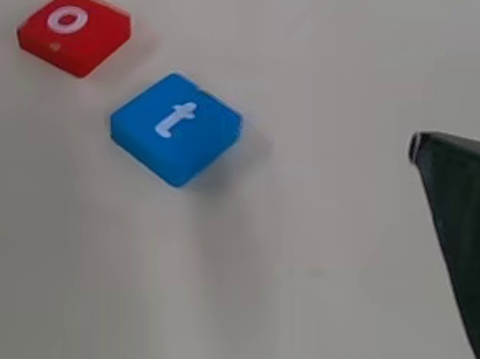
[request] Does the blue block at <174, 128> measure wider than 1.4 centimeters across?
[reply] Yes.
